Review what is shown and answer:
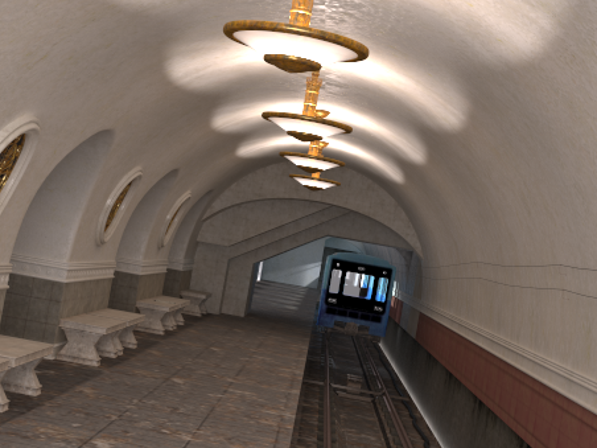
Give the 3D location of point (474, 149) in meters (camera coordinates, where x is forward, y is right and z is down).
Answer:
(13.20, 1.98, -0.83)

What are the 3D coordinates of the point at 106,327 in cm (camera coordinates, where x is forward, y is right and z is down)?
(1477, -243, 130)

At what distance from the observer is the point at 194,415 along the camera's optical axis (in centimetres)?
1219

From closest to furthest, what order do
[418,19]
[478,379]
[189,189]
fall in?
[418,19] → [478,379] → [189,189]

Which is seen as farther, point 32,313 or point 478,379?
point 478,379

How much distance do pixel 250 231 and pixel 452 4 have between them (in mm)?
19709

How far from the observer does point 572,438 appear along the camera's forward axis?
34.3 feet

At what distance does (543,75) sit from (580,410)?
10.9ft

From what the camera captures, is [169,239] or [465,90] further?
[169,239]

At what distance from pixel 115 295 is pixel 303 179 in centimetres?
420

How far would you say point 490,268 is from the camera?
16227mm

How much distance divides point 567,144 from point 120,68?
434cm

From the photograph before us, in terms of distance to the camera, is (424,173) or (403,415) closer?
(424,173)

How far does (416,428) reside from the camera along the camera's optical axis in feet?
71.3

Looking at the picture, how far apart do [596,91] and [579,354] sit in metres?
3.64

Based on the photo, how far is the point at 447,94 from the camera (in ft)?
38.9

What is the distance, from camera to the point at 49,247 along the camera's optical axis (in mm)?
14651

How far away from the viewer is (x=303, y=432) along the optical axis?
1912 centimetres

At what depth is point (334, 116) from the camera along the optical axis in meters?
18.1

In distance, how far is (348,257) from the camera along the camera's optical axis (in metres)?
36.6

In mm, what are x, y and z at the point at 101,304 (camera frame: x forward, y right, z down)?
(17369, -2936, 1197)

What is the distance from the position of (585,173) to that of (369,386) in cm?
2069

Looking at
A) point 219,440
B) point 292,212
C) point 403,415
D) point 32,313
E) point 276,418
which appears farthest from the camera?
point 292,212
